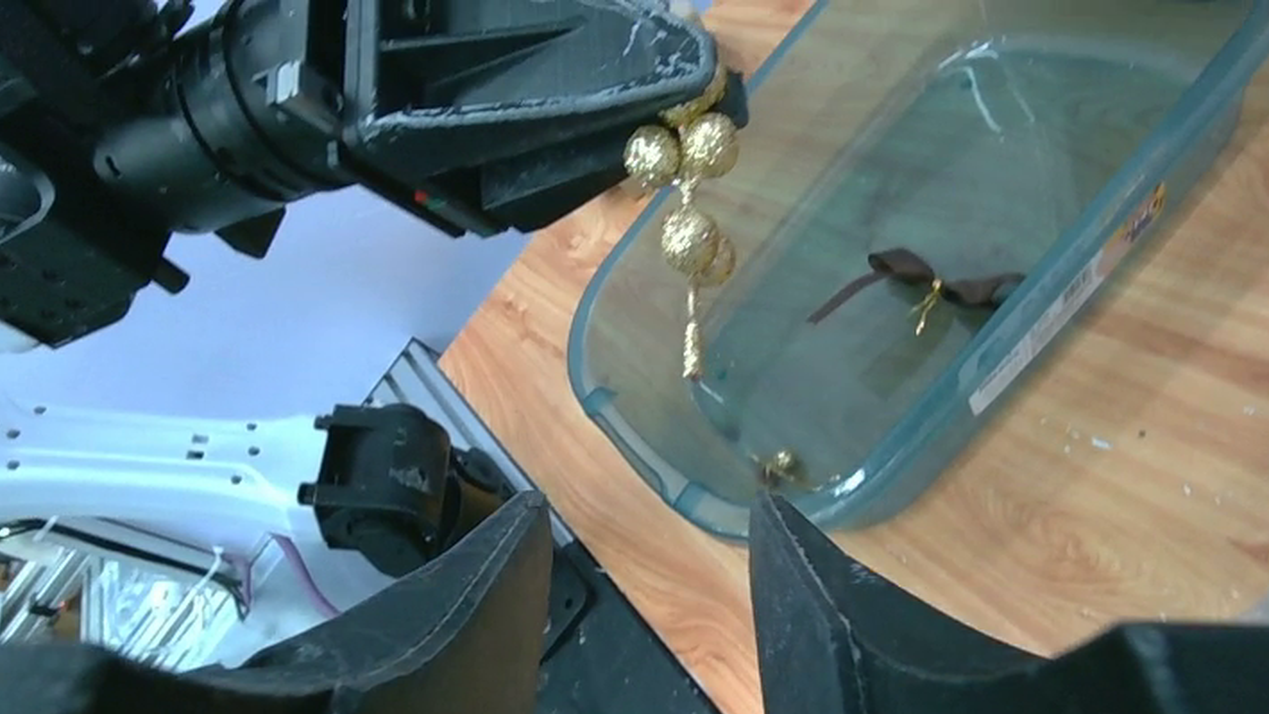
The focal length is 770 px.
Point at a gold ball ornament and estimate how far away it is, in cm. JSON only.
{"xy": [652, 151], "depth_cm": 17.6}
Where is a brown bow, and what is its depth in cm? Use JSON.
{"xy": [899, 267], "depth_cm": 42.3}
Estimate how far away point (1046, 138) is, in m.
0.423
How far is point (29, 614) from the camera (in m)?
1.047
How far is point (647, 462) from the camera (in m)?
0.387
